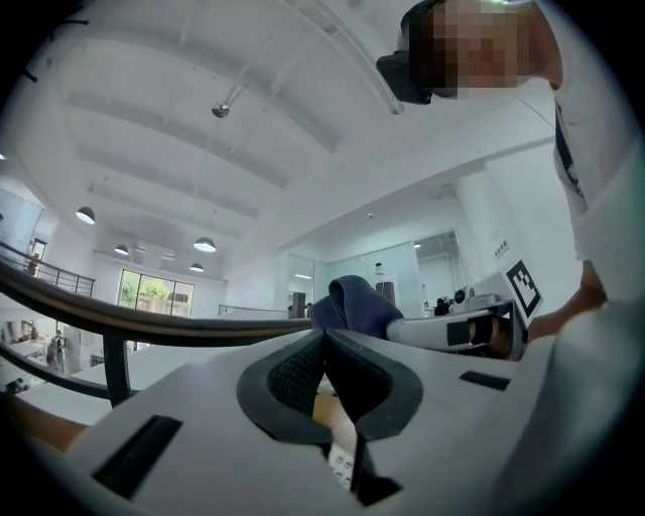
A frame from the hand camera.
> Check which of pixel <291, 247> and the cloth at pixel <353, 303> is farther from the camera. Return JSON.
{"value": "pixel <291, 247>"}
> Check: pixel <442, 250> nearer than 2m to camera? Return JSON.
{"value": false}
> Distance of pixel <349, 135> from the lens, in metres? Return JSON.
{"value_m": 2.672}
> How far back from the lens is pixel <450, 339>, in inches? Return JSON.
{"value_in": 3.7}
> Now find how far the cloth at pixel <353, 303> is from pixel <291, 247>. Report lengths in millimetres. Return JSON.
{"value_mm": 3724}
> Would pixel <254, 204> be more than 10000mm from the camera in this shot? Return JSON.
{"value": false}
